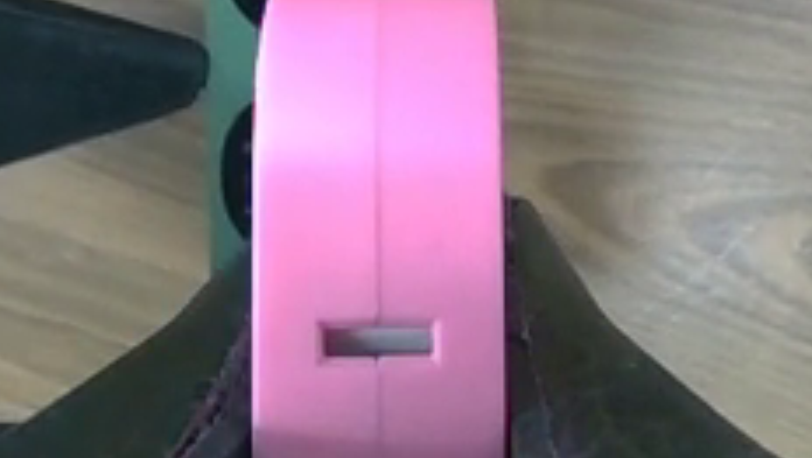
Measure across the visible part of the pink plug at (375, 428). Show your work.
True size ≈ 1.7 cm
Endpoints: (253, 428), (509, 428)
Size in pixels = 509 - 253 = 256 px
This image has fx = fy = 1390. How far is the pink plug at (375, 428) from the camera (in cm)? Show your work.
Distance from the camera = focal length * true size / size in pixels = 1390 * 1.7 / 256 = 9.2 cm
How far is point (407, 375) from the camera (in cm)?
9.1
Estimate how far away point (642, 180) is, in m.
0.262
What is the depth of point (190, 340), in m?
0.104
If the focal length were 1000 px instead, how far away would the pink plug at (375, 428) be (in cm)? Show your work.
Distance from the camera = focal length * true size / size in pixels = 1000 * 1.7 / 256 = 6.6 cm
